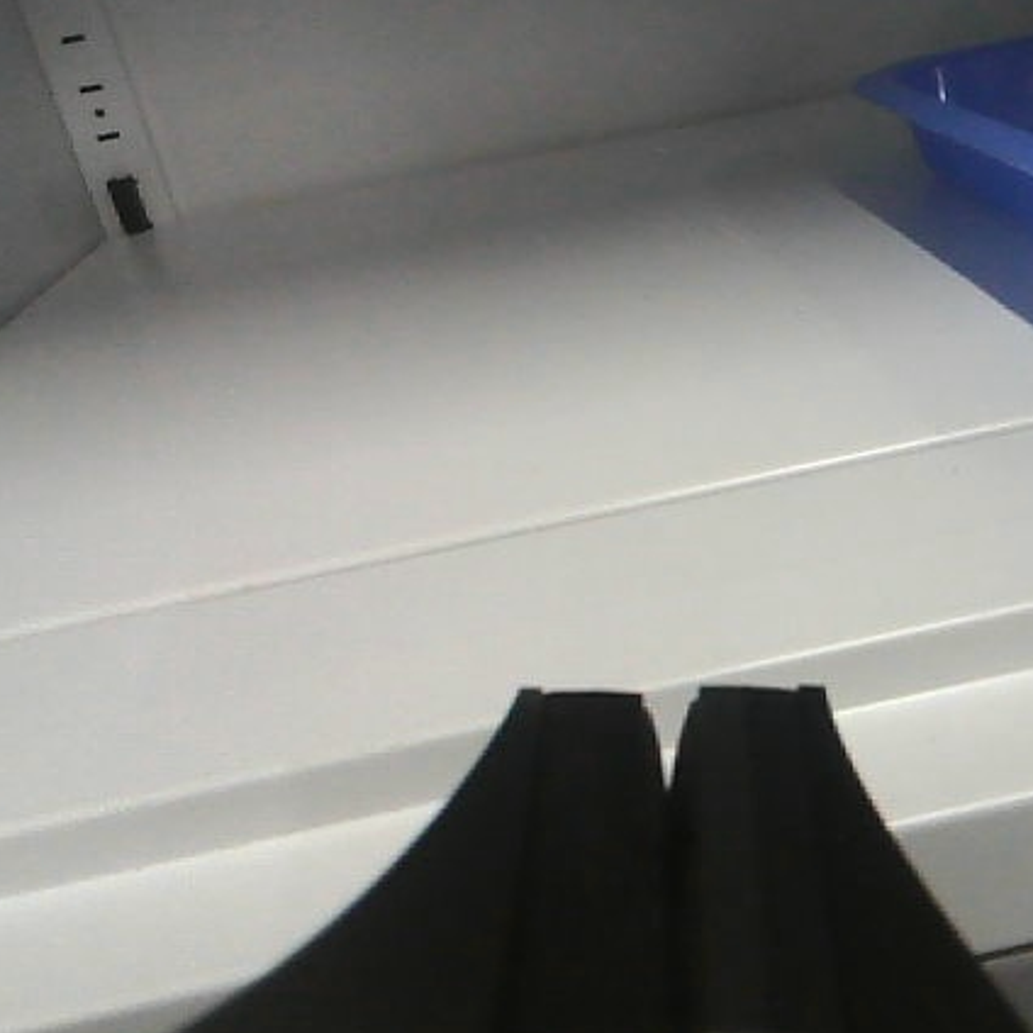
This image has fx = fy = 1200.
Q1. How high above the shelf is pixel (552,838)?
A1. 4 cm.

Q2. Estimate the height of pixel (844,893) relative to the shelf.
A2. 3 cm.

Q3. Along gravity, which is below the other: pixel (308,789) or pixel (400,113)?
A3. Pixel (308,789).

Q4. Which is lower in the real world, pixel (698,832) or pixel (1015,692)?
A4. Pixel (1015,692).

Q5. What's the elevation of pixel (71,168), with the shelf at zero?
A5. 3 cm.

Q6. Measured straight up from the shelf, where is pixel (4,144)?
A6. 5 cm.

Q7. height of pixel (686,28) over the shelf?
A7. 3 cm.

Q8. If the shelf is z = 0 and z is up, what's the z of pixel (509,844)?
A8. 4 cm.

